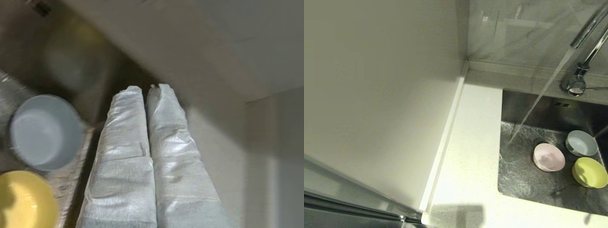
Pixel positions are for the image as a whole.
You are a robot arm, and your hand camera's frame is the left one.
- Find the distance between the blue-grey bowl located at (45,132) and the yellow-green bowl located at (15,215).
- 5.8 inches
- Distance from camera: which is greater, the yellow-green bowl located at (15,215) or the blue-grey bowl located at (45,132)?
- the blue-grey bowl
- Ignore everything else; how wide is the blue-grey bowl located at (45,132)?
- 5.0 inches
